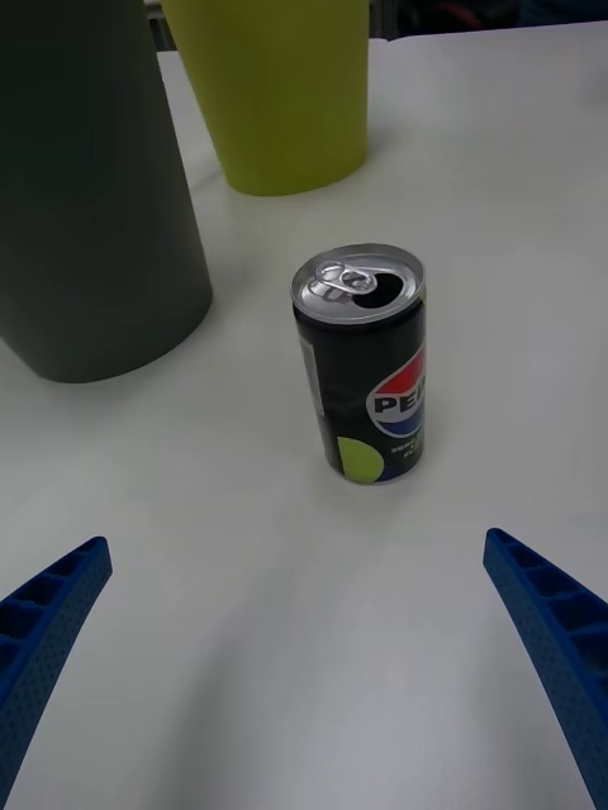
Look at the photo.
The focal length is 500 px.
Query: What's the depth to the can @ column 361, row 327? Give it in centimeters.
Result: 17.8 centimeters.
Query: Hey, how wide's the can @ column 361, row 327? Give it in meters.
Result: 0.049 meters.
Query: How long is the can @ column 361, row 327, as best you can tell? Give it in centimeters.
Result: 11.1 centimeters.
